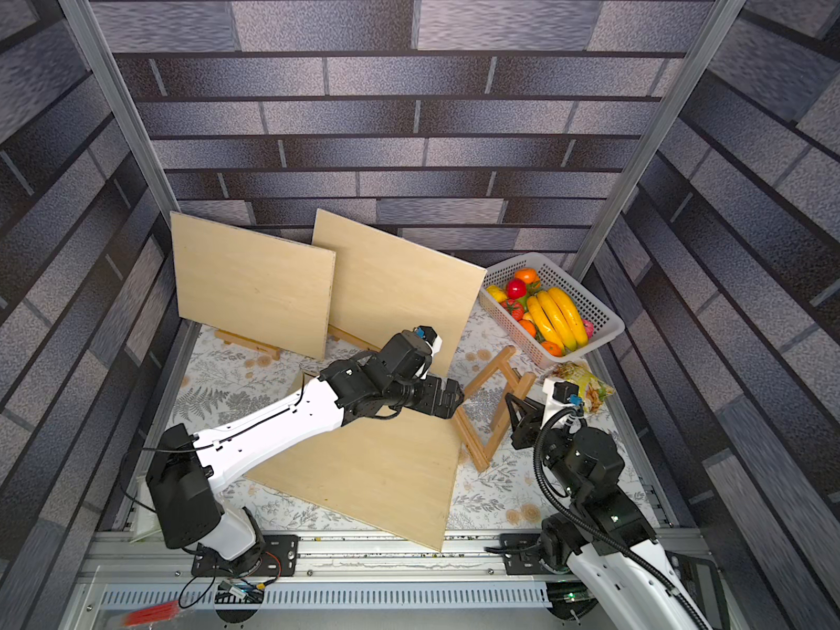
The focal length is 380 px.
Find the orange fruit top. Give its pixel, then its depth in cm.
(529, 275), 113.0 cm
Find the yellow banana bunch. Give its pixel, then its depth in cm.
(555, 313), 103.5 cm
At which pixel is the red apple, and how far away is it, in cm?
(516, 287), 107.1 cm
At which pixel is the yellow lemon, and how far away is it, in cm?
(494, 289), 112.5 cm
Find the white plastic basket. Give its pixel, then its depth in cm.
(545, 310), 105.3 cm
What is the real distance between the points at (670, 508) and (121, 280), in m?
1.34
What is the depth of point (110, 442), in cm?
81.7
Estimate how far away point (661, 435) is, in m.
0.89
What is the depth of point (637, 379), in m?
0.96
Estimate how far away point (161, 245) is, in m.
1.01
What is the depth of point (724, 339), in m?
0.72
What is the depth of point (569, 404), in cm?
63.2
